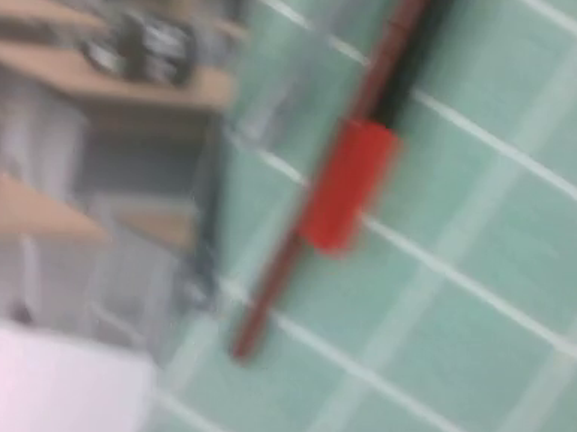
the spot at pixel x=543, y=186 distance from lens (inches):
10.6
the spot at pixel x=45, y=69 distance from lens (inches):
11.4
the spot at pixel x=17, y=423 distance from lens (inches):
11.4
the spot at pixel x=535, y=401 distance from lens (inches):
10.6
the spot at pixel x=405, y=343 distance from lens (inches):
10.8
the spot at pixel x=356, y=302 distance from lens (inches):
10.9
